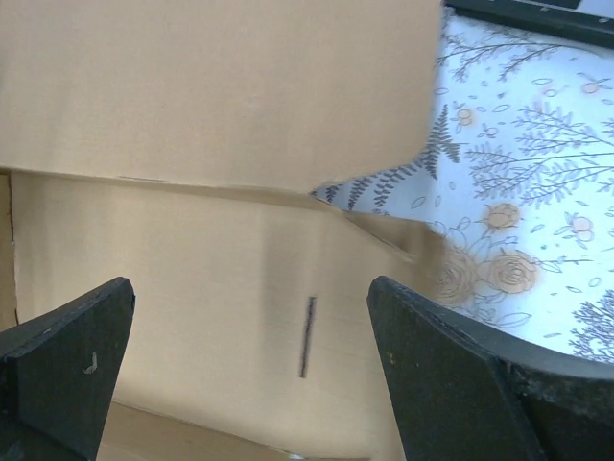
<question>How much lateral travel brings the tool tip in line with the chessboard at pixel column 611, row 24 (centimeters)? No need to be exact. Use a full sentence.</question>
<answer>With respect to the gripper tips, the lateral displacement of the chessboard at pixel column 611, row 24 is 24 cm to the right.</answer>
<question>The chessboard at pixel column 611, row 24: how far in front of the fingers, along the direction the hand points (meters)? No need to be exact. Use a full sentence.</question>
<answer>Ignoring sideways offset, the chessboard at pixel column 611, row 24 is ahead of the fingertips along the approach axis by 0.20 m.</answer>
